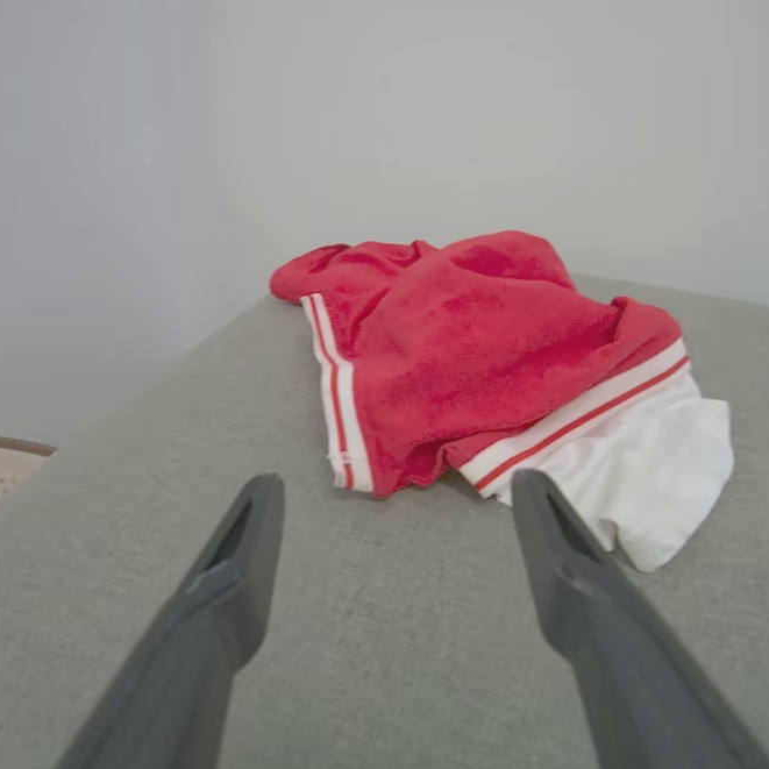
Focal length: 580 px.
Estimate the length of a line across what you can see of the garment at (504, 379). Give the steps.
Real size ≈ 23.2 cm
Edges: (311, 327), (728, 440)
Size in pixels = sqrt((728 - 311)^2 + (440 - 327)^2) = 432 px
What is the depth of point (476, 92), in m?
0.582
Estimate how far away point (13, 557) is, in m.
0.260
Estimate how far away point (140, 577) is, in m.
0.242
